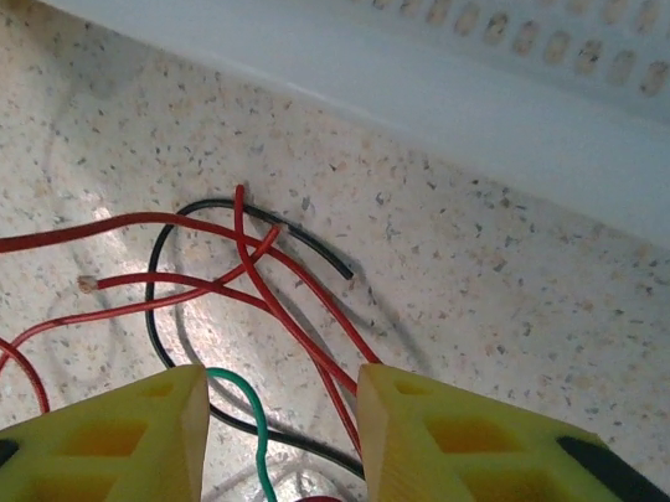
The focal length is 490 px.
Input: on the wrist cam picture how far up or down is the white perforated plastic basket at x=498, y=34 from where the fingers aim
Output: 0.054 m up
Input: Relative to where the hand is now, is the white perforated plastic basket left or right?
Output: right
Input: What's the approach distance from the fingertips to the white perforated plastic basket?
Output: about 0.094 m
